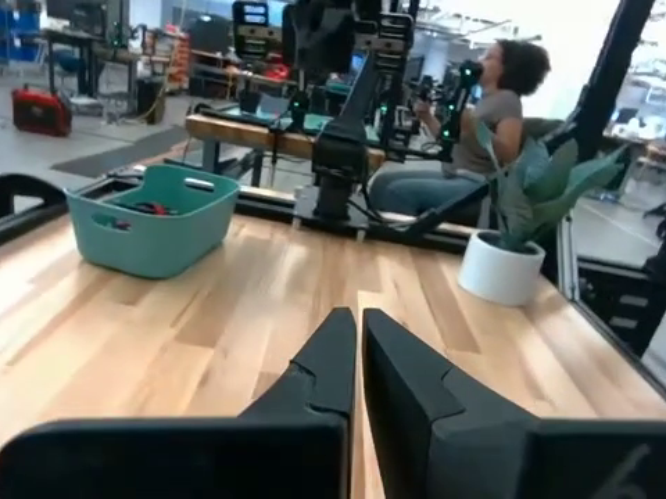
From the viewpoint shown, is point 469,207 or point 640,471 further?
point 469,207

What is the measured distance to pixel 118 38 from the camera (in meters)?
4.846

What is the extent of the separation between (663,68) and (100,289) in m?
5.334

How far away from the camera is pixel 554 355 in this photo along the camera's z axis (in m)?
0.491

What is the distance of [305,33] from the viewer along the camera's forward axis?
0.464 meters

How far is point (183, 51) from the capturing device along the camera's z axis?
4.961 m

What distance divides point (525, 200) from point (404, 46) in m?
0.238

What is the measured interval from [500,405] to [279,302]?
44.0 cm

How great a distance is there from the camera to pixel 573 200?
54.8 centimetres

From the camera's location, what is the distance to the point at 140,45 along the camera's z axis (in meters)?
4.901

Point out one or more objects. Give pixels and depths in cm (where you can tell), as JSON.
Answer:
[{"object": "person", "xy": [491, 97]}, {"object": "bin", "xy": [151, 222], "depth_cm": 45.3}]

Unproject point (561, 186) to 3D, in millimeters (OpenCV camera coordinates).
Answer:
(273, -76, 540)

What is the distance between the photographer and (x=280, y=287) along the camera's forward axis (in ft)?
1.726

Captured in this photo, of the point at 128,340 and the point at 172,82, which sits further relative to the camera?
the point at 172,82

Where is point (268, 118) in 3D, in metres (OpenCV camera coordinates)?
(-0.274, -0.554, 1.900)

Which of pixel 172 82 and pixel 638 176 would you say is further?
pixel 172 82

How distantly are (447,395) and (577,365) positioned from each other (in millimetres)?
494

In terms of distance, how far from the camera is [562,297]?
0.660 meters
